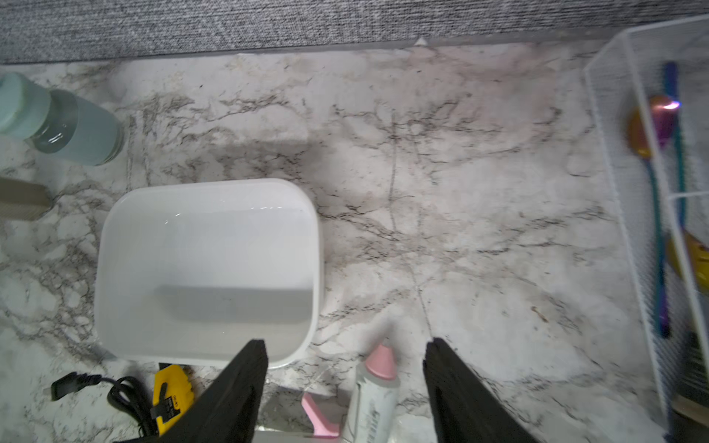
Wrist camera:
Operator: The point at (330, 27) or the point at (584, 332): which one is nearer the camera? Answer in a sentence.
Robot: Between the point at (330, 27) and the point at (584, 332), the one more in the foreground is the point at (584, 332).
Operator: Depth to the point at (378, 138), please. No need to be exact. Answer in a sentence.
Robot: In this image, the depth of the point at (378, 138) is roughly 30 cm.
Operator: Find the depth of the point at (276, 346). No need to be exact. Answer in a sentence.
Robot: The distance from the camera to the point at (276, 346) is 28 cm.
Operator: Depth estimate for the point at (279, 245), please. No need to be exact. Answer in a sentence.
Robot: In camera coordinates, the point at (279, 245) has a depth of 30 cm.
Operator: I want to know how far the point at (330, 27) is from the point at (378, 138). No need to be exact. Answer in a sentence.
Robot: As the crow flies, the point at (330, 27) to the point at (378, 138) is 15 cm.
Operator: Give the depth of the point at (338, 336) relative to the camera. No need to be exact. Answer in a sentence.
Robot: Relative to the camera, the point at (338, 336) sits at a depth of 28 cm.
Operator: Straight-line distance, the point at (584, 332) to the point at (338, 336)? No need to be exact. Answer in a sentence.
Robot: The distance separating the point at (584, 332) and the point at (338, 336) is roughly 24 cm.
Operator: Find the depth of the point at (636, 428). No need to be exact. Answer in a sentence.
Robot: Measured from the camera, the point at (636, 428) is 22 cm away.
